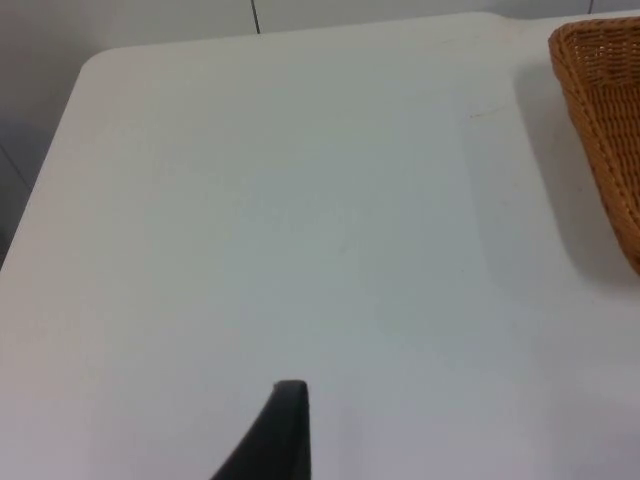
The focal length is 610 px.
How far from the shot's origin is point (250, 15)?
73.1cm

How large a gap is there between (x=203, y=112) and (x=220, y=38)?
0.15 metres

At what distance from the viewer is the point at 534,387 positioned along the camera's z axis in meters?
0.42

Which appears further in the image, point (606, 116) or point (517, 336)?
point (606, 116)

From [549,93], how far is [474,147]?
0.11 meters

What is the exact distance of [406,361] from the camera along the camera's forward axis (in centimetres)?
43.7

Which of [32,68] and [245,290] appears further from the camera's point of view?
[32,68]

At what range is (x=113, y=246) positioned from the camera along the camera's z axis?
0.54 m

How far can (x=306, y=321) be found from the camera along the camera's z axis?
0.47m

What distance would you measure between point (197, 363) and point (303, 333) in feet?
0.26

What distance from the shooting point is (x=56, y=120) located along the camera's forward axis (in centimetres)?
82.7

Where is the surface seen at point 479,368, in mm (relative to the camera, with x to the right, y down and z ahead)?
(108, 82, 429)

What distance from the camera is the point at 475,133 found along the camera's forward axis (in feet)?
1.96

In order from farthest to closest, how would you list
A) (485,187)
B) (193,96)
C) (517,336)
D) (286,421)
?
(193,96)
(485,187)
(517,336)
(286,421)

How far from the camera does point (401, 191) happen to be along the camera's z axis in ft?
1.81

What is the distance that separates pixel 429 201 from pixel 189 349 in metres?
0.24

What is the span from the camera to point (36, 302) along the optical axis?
500mm

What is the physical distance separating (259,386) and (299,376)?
2.9cm

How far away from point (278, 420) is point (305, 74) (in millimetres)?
608

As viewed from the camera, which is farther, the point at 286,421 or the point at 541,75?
the point at 541,75

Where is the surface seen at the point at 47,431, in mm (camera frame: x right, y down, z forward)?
(-189, 123, 423)

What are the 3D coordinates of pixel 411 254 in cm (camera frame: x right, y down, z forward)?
(7.2, 0.3, 50.2)

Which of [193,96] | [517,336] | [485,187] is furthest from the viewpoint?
[193,96]
